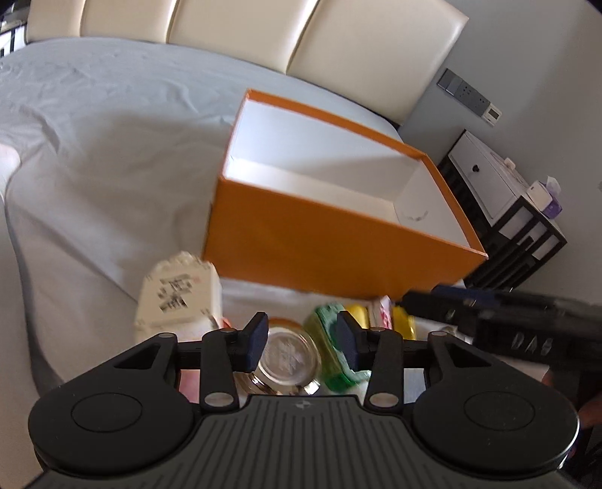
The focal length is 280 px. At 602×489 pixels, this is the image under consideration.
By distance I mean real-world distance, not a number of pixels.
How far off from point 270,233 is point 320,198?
20.8 cm

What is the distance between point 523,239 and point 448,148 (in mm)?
523

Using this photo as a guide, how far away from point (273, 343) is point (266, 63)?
92.6 cm

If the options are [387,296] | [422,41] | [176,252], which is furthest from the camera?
[422,41]

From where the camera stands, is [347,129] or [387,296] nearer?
[387,296]

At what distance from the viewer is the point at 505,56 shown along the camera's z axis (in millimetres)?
691

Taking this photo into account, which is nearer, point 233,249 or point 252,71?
point 233,249

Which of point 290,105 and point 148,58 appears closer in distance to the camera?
point 290,105

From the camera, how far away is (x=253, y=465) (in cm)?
4.1

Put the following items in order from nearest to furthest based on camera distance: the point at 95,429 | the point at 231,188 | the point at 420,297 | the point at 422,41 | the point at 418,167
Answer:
1. the point at 95,429
2. the point at 420,297
3. the point at 231,188
4. the point at 418,167
5. the point at 422,41

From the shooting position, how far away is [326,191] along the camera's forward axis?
0.435 m

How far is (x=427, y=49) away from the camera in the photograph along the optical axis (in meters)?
0.694

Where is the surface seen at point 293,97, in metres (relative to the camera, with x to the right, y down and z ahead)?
(-0.027, -0.423, 0.690)

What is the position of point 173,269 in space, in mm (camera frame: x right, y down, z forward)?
(-113, 16, 226)

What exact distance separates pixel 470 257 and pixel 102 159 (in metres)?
0.482

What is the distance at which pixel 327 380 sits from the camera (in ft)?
0.758

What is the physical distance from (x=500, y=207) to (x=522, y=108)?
616 mm

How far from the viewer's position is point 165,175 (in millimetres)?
329

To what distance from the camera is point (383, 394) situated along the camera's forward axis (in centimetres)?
6.3

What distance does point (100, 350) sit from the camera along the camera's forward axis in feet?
0.585

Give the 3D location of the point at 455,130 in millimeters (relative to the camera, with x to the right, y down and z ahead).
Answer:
(649, -515, 991)

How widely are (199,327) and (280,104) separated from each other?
11.66 inches

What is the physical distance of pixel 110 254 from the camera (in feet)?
0.762
